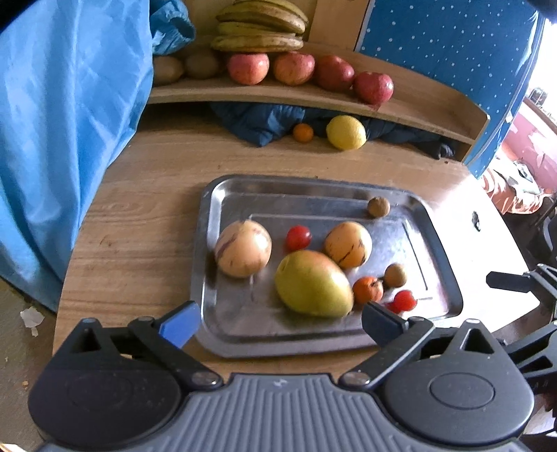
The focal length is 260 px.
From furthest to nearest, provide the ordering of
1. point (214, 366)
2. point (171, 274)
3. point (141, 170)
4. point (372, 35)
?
point (372, 35) > point (141, 170) > point (171, 274) > point (214, 366)

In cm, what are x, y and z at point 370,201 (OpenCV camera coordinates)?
(11.2, -4.8, 30.5)

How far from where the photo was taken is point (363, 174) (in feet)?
1.192

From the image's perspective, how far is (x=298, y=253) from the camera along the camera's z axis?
0.681ft

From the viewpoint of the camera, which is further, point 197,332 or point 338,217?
point 338,217

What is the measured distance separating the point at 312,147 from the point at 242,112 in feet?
0.397

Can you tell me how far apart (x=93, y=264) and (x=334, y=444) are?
26.9 cm

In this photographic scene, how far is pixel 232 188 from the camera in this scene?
29.3 cm

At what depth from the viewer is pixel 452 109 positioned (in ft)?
1.486

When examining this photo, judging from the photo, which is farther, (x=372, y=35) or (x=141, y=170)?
(x=372, y=35)

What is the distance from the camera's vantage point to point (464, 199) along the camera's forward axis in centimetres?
38.5

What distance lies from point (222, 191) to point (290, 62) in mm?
230

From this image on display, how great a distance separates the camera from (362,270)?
265 millimetres

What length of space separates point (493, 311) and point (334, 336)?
25.3 cm

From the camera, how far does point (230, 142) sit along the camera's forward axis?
1.168 ft

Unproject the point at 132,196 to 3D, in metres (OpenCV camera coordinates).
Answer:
(-0.179, -0.053, 0.270)

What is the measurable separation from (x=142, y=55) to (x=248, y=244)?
11.58 inches

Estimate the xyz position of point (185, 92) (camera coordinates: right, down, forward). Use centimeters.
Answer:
(-13.8, -21.5, 31.1)

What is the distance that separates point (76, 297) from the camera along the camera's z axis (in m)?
0.189

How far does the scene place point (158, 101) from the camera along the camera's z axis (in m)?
0.305

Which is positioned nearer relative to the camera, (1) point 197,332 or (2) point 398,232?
(1) point 197,332

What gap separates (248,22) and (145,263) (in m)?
0.360

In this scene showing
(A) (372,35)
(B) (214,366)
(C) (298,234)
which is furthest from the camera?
(A) (372,35)
